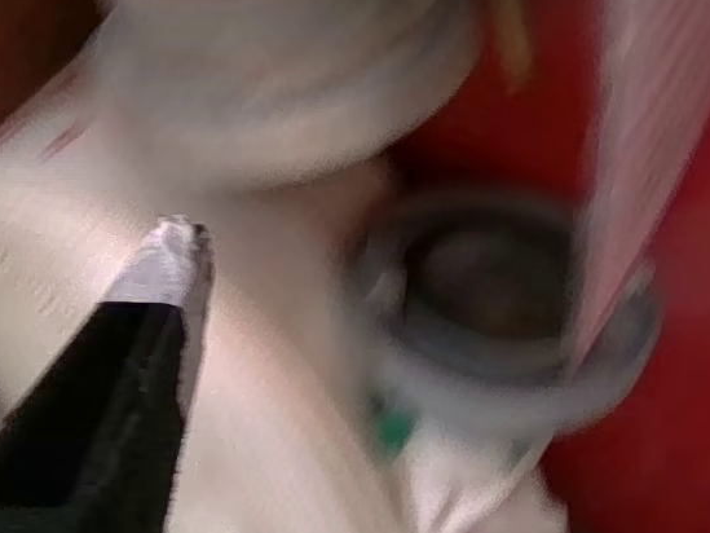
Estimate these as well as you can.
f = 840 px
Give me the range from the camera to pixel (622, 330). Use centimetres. 26
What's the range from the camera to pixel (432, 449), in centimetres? 30
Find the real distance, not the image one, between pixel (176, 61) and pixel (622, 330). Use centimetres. 16
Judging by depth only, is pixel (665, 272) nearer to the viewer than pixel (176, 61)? No
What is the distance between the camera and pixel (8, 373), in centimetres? 35
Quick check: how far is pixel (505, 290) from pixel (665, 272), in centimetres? 7
